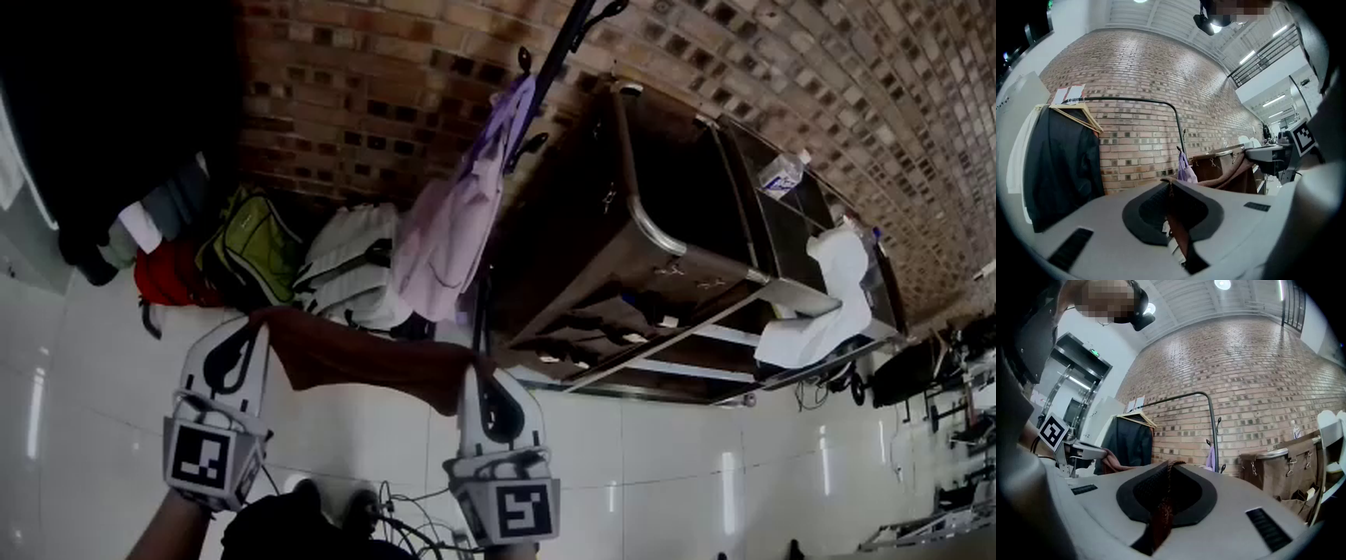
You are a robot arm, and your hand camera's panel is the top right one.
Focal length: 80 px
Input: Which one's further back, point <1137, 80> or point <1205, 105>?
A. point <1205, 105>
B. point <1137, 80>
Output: A
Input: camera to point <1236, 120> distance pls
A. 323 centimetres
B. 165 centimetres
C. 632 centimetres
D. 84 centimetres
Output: B
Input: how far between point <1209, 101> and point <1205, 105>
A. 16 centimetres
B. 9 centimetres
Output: A
